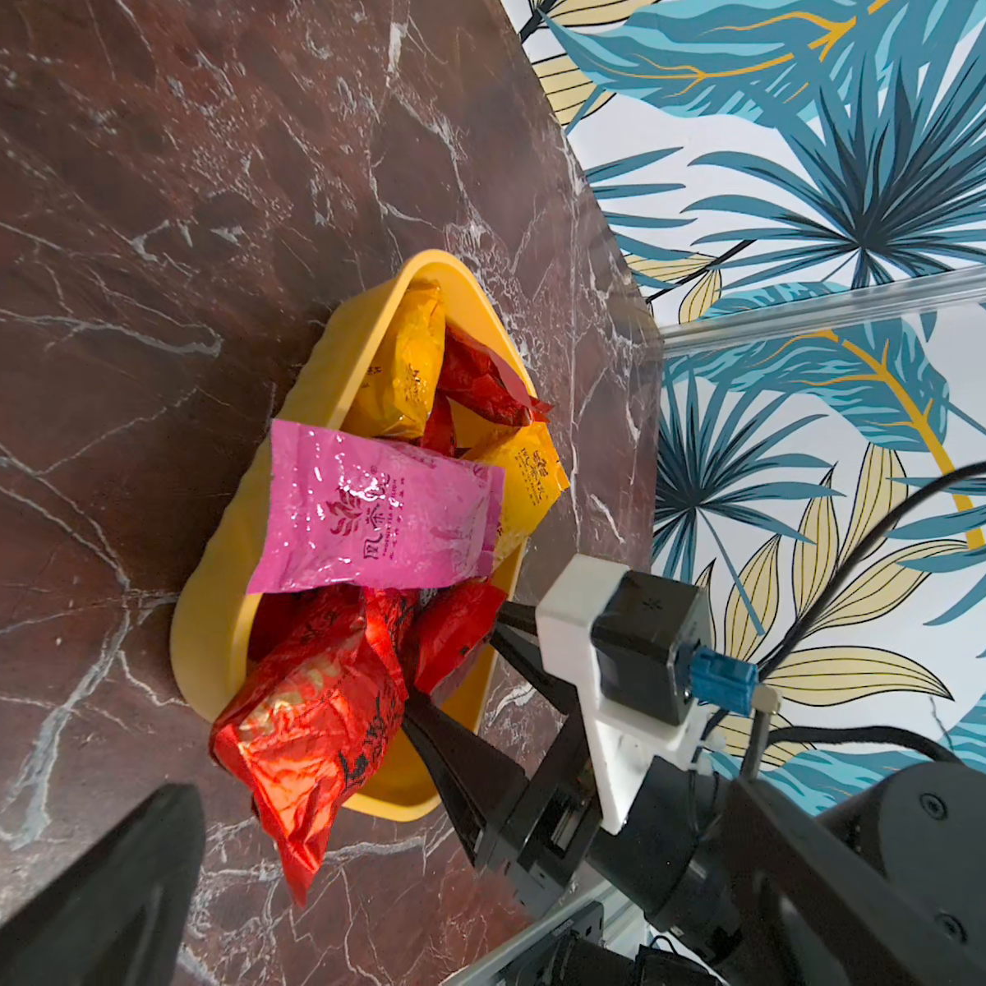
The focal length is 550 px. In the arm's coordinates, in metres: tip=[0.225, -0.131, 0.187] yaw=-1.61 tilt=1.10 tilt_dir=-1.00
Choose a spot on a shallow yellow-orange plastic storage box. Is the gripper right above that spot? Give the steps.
Shallow yellow-orange plastic storage box: at (220, 599)
Where the gripper would land: (23, 671)
Error right in the picture ~ 0.039 m
Error up in the picture ~ 0.022 m
Picture right, in the arm's axes = (cos(yaw), sin(yaw)) = (cos(-1.61), sin(-1.61)) = (-0.039, -0.999)
Picture up, in the arm's axes = (-sin(yaw), cos(yaw)) = (0.999, -0.039)
Move = error right * picture right + error up * picture up = 0.039 * (-0.039, -0.999) + 0.022 * (0.999, -0.039) = (0.020, -0.040) m
Goal = tip + move = (0.225, -0.131) + (0.020, -0.040) = (0.245, -0.171) m
Length of the move = sqrt(0.020**2 + (-0.040)**2) = 0.045 m
Lined up (within 0.02 m)? 0.045 >= 0.02, so no
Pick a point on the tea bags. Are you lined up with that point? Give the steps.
Tea bags: at (467, 393)
Where the gripper would land: (23, 671)
Error right in the picture ~ 0.176 m
Error up in the picture ~ 0.114 m
Picture right, in the arm's axes = (cos(yaw), sin(yaw)) = (cos(-1.61), sin(-1.61)) = (-0.039, -0.999)
Picture up, in the arm's axes = (-sin(yaw), cos(yaw)) = (0.999, -0.039)
Move = error right * picture right + error up * picture up = 0.176 * (-0.039, -0.999) + 0.114 * (0.999, -0.039) = (0.107, -0.180) m
Goal = tip + move = (0.225, -0.131) + (0.107, -0.180) = (0.332, -0.311) m
Length of the move = sqrt(0.107**2 + (-0.180)**2) = 0.209 m
Lined up (within 0.02 m)? 0.209 >= 0.02, so no
